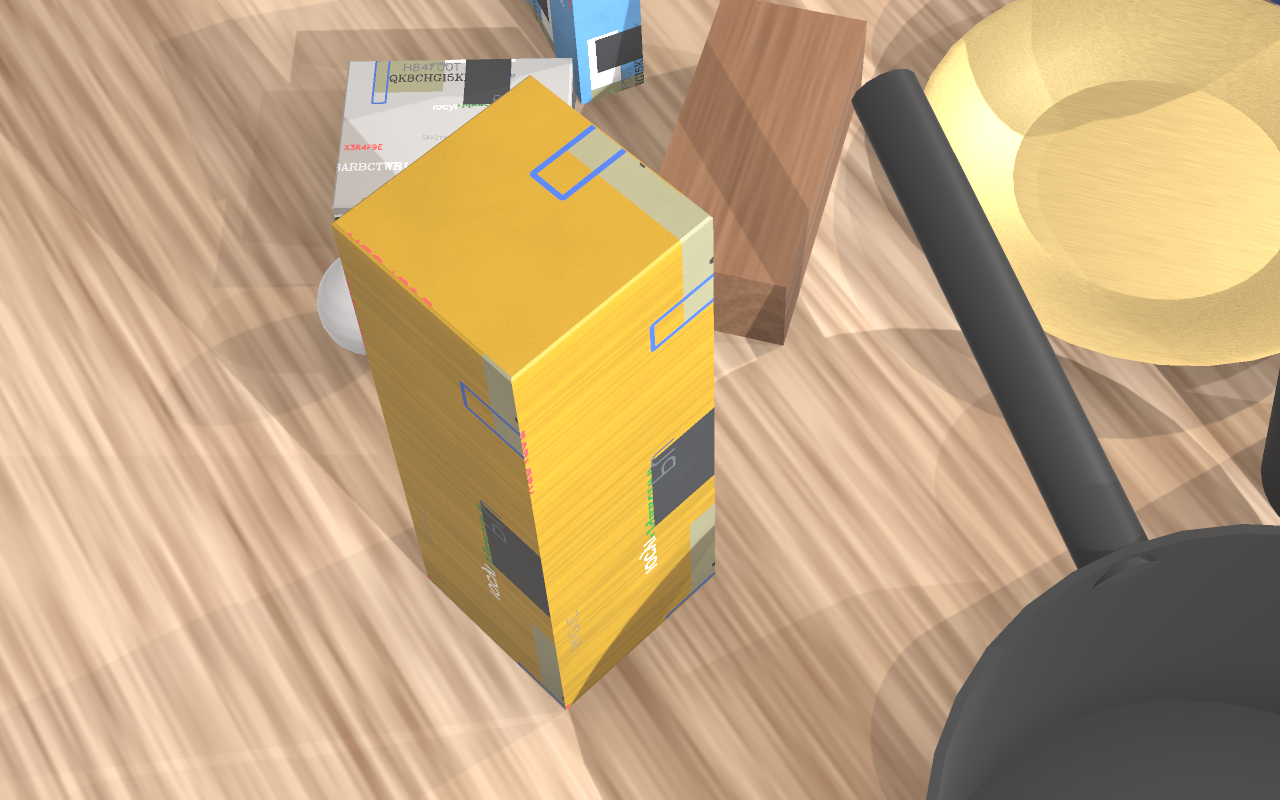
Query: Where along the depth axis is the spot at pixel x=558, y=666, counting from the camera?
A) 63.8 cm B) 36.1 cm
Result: A)
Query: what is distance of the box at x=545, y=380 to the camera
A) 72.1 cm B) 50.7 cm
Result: B)
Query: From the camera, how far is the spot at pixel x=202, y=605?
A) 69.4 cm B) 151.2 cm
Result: A)
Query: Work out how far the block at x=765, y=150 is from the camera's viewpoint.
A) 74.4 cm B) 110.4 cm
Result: A)
